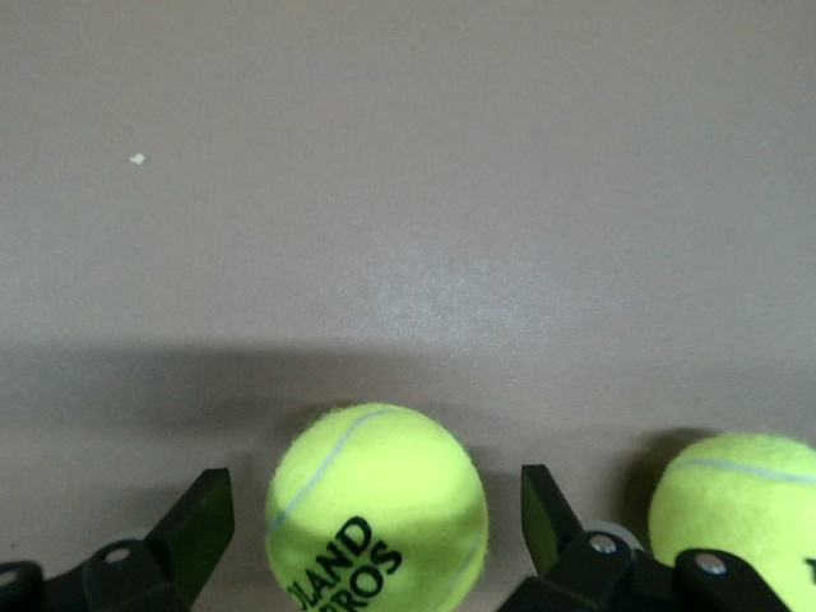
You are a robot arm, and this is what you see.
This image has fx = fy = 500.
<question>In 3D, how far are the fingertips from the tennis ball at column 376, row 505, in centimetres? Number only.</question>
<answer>3.9</answer>
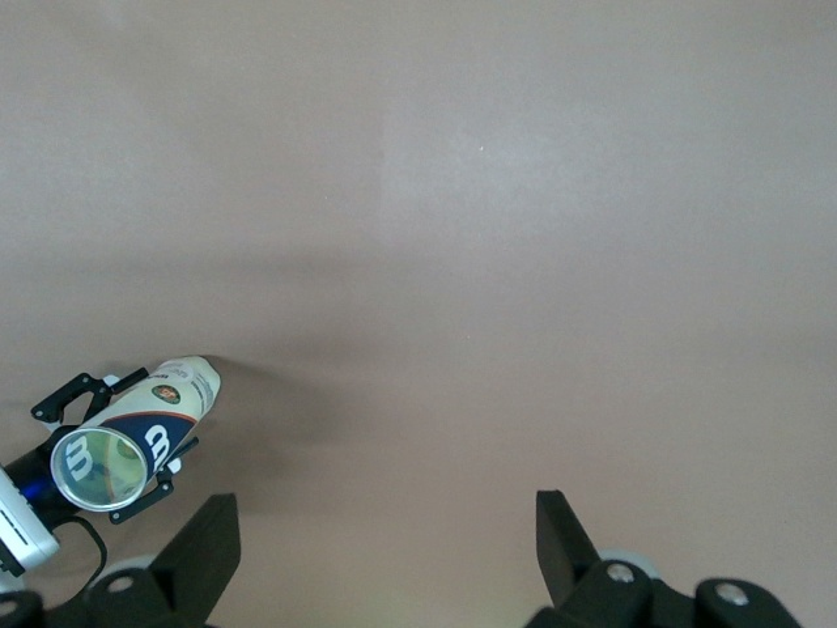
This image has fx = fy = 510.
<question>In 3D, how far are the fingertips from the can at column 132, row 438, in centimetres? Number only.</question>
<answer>34.7</answer>
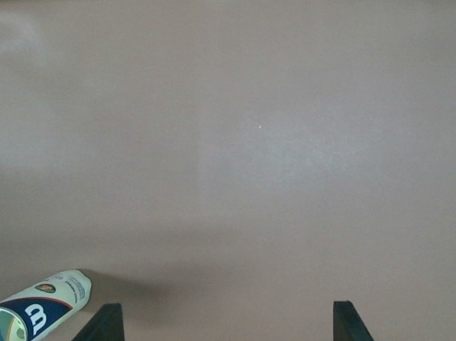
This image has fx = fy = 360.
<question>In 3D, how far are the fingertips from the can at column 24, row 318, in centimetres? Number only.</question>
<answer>40.8</answer>
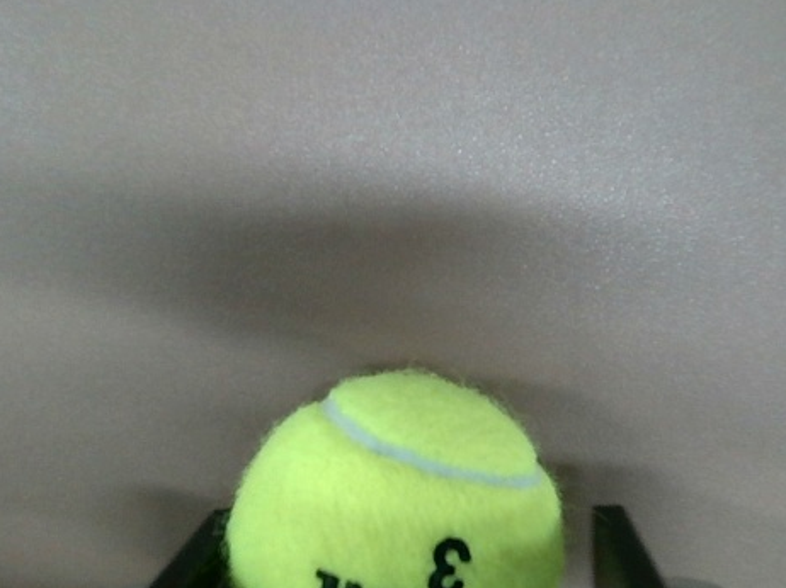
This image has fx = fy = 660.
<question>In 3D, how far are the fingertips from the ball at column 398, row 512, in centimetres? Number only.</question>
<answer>5.9</answer>
